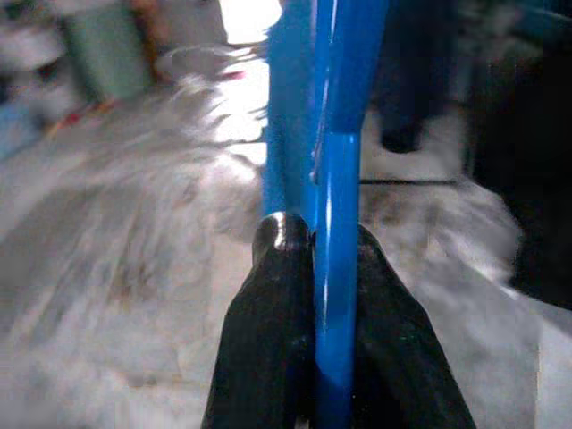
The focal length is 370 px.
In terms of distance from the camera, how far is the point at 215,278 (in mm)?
1034

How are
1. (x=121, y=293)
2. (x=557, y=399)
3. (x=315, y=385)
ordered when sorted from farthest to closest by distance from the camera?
(x=121, y=293) → (x=557, y=399) → (x=315, y=385)

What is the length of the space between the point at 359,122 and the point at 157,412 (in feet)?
2.93

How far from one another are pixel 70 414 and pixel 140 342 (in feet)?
0.64

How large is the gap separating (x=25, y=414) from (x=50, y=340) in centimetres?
17.3

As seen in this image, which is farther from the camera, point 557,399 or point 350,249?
point 557,399

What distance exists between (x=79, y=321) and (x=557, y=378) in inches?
45.47

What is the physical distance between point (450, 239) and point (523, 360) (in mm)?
387

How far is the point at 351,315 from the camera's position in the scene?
0.06m

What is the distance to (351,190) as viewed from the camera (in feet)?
0.21

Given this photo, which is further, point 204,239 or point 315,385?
point 204,239

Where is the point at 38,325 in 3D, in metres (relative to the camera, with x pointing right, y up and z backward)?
(-0.660, -0.297, -0.961)

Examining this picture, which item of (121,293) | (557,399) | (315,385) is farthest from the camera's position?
(121,293)

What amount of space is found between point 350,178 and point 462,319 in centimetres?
98.5

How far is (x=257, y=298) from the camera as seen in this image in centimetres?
6.4

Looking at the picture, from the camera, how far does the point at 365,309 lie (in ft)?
0.20

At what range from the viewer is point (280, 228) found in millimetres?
81

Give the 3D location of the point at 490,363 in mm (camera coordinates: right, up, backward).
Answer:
(462, -343, -832)

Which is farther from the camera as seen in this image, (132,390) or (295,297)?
(132,390)

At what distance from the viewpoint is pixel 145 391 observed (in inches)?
31.99

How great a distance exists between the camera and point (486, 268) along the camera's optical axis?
102.4 centimetres

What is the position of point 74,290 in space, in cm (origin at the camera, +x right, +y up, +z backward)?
(-61.6, -22.0, -104.8)

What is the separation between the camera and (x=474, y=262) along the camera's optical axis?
1044 mm
